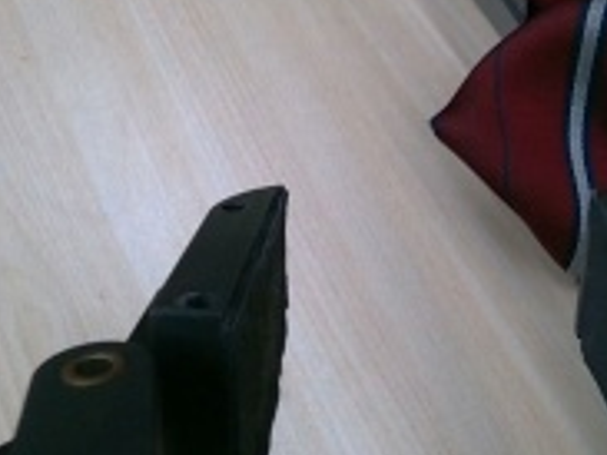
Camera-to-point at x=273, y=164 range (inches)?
8.1 inches
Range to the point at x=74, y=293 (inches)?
8.6 inches
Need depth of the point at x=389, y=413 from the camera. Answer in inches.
7.4 inches
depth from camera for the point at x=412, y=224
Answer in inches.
7.6 inches
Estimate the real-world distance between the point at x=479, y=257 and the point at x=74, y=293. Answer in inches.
4.6 inches
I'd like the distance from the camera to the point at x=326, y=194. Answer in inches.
7.9 inches
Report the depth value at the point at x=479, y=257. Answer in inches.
7.4 inches
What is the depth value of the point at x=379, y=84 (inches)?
7.9 inches
